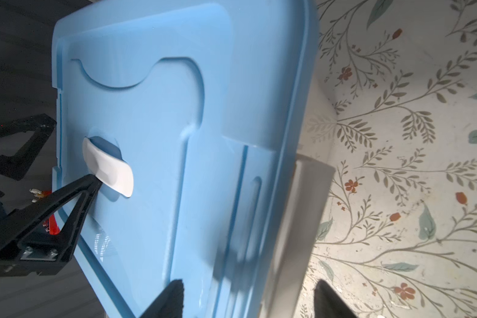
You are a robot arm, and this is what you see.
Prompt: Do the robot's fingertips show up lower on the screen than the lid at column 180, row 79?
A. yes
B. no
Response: A

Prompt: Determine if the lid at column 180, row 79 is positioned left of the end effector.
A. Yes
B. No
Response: A

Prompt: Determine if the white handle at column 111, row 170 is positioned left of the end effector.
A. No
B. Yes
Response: B

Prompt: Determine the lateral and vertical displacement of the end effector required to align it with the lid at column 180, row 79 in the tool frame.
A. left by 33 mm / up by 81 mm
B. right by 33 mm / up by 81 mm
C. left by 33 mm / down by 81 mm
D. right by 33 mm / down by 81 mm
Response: A

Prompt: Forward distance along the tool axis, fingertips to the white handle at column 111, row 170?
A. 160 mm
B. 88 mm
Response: B

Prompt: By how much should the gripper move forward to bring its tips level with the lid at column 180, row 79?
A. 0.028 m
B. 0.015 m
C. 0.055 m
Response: C

